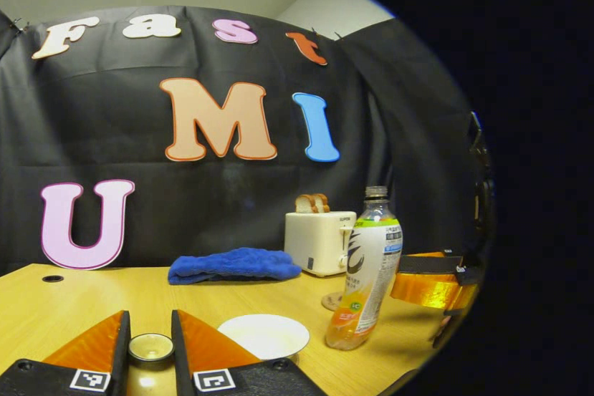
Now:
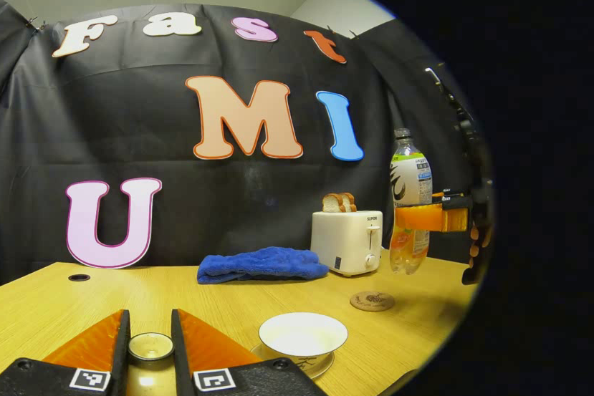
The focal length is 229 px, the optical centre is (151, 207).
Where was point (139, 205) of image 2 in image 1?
[112, 207]
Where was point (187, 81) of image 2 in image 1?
[162, 84]
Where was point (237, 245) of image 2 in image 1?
[209, 246]
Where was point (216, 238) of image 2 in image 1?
[189, 239]
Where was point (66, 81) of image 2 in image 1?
[44, 83]
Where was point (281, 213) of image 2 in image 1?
[254, 214]
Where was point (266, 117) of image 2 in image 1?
[240, 119]
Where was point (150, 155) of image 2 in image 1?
[123, 156]
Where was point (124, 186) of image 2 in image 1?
[97, 188]
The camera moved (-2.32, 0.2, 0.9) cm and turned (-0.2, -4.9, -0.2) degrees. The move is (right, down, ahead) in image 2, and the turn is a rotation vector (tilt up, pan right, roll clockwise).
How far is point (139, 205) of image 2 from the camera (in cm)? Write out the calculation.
In image 1: (112, 207)
Lens distortion: small
Without the rotation = (112, 207) rotated by (0.2, 4.9, 0.2) degrees = (132, 206)
Parallax in x = 132 − 139 = -7 px, too small to triangulate
Depth ≈ 67.2 cm
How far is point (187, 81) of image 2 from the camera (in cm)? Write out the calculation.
In image 1: (162, 84)
Lens distortion: too large to triangulate
Depth ≈ 66.1 cm
